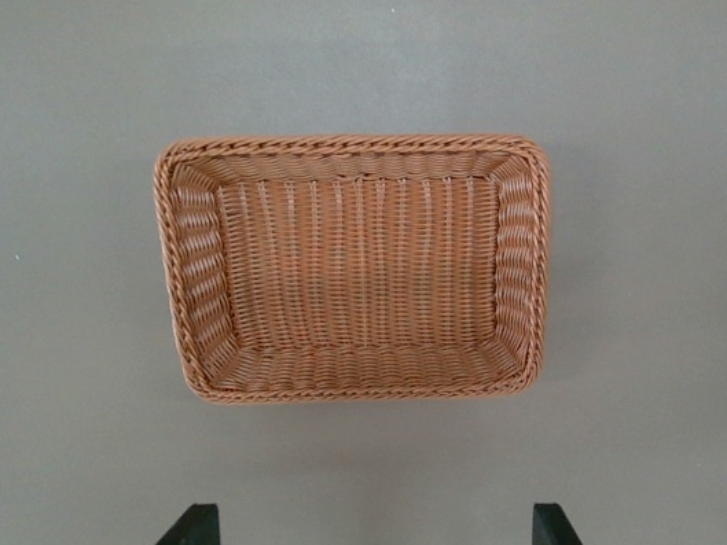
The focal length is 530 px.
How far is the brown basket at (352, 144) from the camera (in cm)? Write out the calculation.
True span ≈ 34.3 cm
Opposite edges: (167, 272), (547, 263)
Apparent span = √((547 - 167)² + (272 - 263)²) = 380 px
Distance from the camera = focal length × true span / apparent span = 530 × 34.3 / 380 = 47.8 cm
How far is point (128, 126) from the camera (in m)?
0.494
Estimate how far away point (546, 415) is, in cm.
59.9
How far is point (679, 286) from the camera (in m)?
0.564
